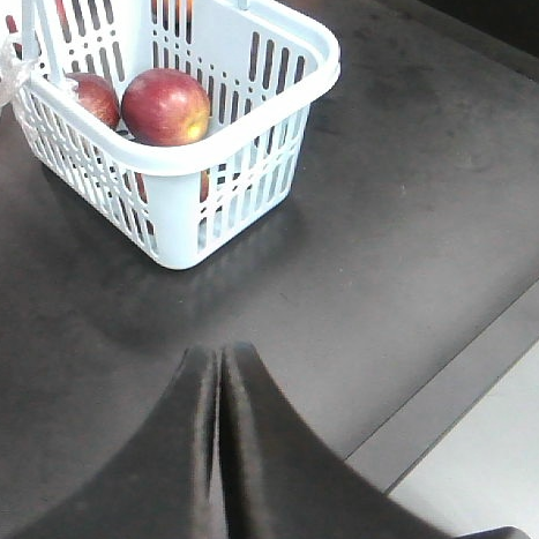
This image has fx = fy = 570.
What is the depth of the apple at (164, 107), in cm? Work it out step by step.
True size ≈ 8.1 cm
Edges: (121, 107), (210, 107)
Size in the image = 210 - 121 = 89 px
Depth = focal length × true size / size in the image = 570 × 8.1 / 89 = 51.9 cm
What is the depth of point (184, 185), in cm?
37.6
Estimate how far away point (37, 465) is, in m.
0.365
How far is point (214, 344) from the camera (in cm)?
42.4
